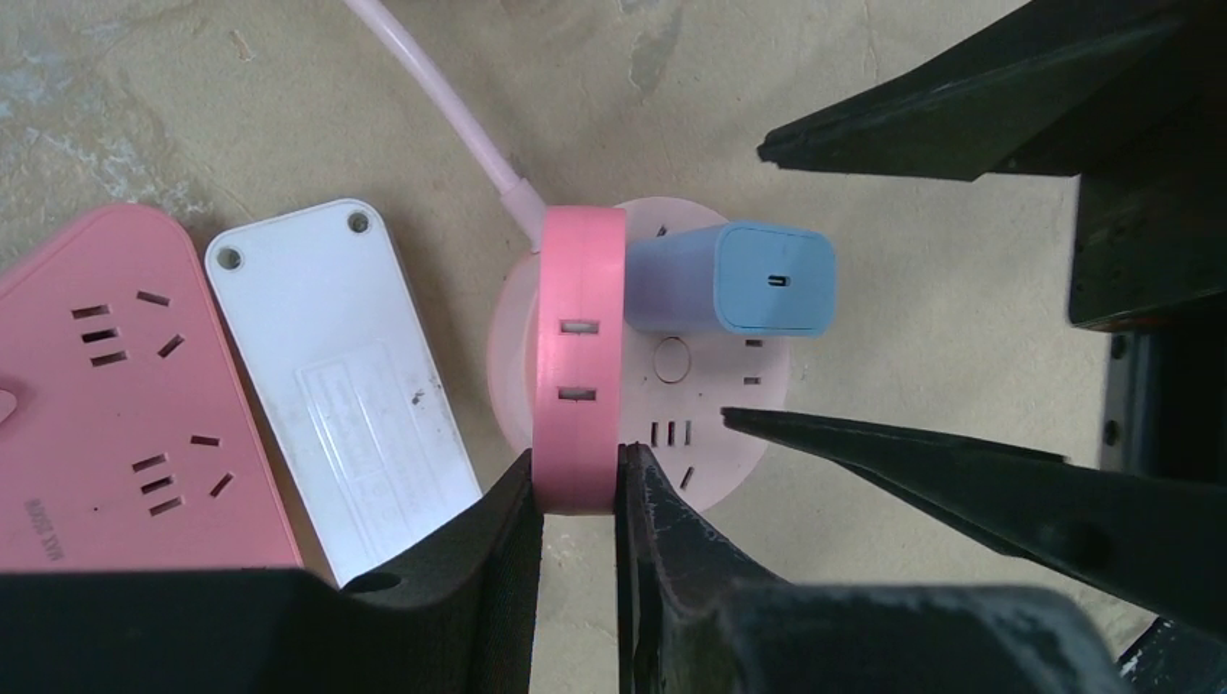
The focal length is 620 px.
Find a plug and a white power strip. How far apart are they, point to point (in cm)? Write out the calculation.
Plug: pixel (734, 278), depth ≈ 14.9 cm
White power strip: pixel (304, 268), depth ≈ 17.7 cm
Gap across the image ≈ 11.8 cm
Depth gap = 17.7 - 14.9 = 2.8 cm
Distance = sqrt(gap across the image^2 + depth gap^2) = sqrt(11.8^2 + 2.8^2) = 12.1 cm
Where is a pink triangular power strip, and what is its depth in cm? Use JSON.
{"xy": [138, 490], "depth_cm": 16.2}
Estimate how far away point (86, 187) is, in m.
0.188
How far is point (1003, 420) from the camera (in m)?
0.281
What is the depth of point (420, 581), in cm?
7.4
